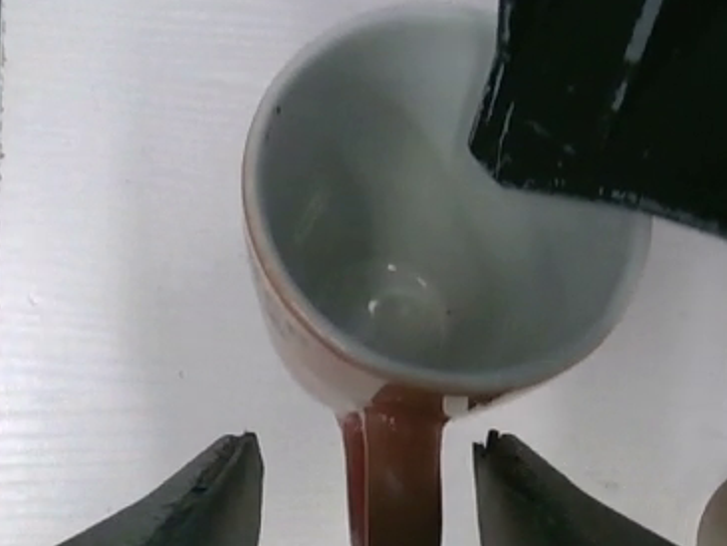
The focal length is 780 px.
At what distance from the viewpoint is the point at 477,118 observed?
0.476 feet

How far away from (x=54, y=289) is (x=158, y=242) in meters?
0.038

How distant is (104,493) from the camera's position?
0.264 meters

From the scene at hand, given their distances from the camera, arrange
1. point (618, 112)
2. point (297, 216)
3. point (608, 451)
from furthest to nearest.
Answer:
point (608, 451) > point (297, 216) > point (618, 112)

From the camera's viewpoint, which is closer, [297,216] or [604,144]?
[604,144]

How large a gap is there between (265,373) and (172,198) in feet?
0.224

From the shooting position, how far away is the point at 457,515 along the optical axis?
282mm

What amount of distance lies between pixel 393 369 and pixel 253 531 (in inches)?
1.77

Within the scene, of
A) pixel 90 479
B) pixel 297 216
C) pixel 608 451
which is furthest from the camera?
pixel 608 451

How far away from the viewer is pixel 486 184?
0.521 ft

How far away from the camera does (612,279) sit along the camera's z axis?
0.416 ft

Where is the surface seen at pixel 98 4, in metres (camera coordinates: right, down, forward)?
(-0.088, -0.088, 0.270)

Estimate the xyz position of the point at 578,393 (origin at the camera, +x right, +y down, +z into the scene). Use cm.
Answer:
(8.2, 4.6, 29.1)

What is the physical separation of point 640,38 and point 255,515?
0.100 meters

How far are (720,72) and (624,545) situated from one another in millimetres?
59

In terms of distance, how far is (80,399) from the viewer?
10.40 inches

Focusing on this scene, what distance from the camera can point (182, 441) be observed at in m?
0.268

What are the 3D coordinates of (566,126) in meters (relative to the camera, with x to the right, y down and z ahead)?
(0.032, -0.023, 0.126)

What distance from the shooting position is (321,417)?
276 millimetres

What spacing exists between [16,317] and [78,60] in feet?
0.289

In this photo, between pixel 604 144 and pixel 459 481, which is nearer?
pixel 604 144

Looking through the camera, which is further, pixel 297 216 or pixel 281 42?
pixel 281 42

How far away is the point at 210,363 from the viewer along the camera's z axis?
271mm
